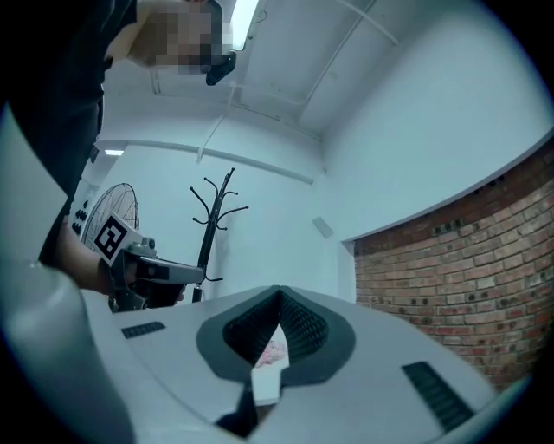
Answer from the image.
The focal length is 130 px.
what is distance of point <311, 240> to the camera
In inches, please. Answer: 47.3
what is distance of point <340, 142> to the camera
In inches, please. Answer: 51.0
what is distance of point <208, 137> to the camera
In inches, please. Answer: 45.2
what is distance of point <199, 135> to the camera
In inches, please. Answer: 44.3
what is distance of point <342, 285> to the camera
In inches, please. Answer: 37.9
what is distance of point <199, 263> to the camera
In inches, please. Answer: 25.6
